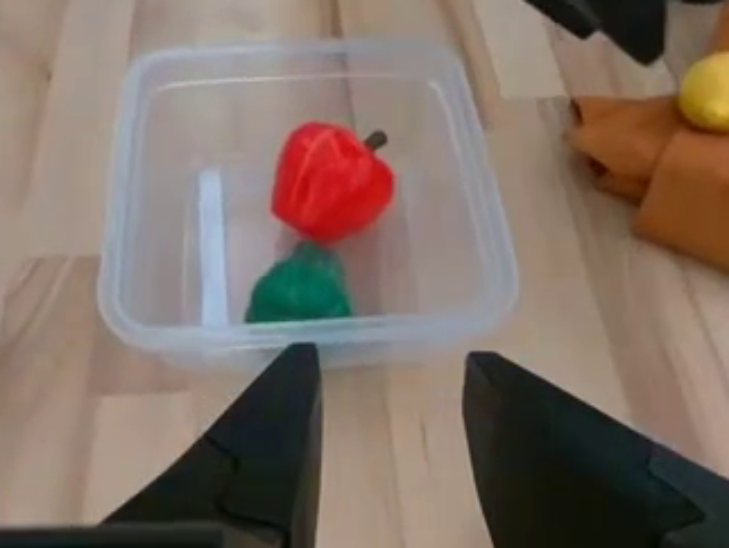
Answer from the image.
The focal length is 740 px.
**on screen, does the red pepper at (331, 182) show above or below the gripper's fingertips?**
above

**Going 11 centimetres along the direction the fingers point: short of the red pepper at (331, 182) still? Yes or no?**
yes

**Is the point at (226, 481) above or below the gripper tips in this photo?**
below

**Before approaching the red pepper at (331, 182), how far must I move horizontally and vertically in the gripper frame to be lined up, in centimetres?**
left by 0.4 centimetres, down by 3.4 centimetres

